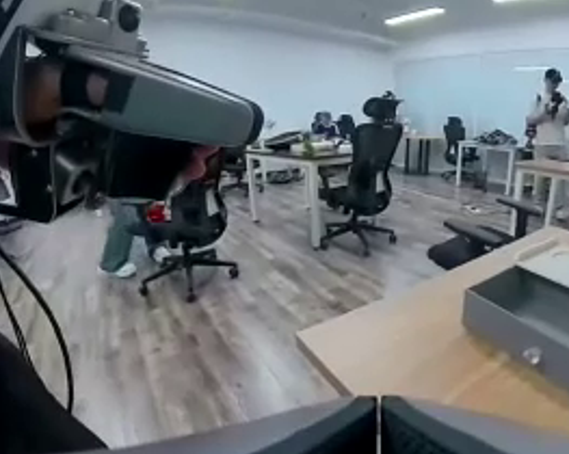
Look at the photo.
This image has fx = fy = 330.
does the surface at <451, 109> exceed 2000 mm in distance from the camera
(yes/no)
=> Yes
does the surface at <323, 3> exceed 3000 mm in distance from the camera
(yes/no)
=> Yes
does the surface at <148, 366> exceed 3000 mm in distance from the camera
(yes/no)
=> No
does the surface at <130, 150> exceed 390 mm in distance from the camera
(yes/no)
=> No
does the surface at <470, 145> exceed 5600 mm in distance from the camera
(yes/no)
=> No
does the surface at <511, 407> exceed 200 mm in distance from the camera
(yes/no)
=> Yes
